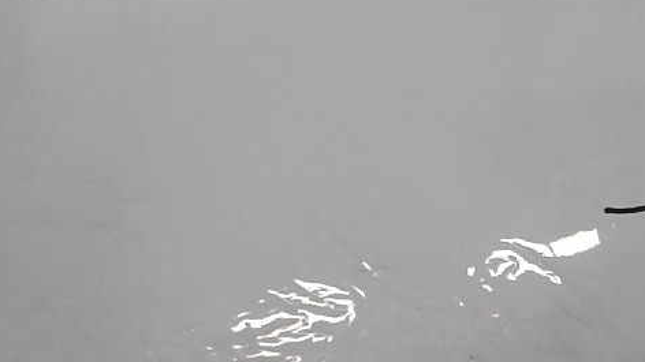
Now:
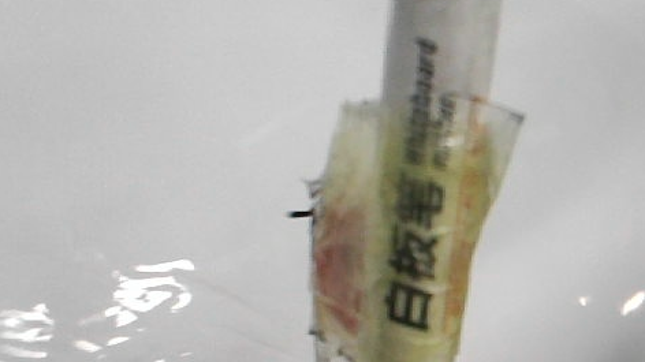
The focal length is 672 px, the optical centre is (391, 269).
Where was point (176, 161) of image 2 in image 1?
[522, 152]
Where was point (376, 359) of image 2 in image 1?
moved
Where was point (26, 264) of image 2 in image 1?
[415, 221]
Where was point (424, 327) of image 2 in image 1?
moved
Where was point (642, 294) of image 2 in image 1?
out of view
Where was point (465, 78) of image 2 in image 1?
moved
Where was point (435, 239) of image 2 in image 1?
moved
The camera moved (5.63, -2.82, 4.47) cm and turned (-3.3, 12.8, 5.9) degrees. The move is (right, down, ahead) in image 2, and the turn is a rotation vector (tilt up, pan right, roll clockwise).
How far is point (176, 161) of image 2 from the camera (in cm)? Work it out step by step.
In image 1: (522, 152)
Lens distortion: small
Without the rotation = (522, 152) rotated by (3.3, -12.8, -5.9) degrees = (357, 109)
Shift in x = 357 - 176 = 181 px
Pixels from centre = 357 - 391 = -34 px
Depth = (focal length × move right - pixels from centre × move ahead) / shift = (672 × 5.63 - (-34) × 4.47) / 181 = (3783.36 - (-151.98)) / 181 = 3935.34 / 181 = 21.7 cm
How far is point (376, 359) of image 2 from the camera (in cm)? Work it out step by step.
In image 1: it moved, so can't triangulate
Depth by eye ≈ 9.3 cm
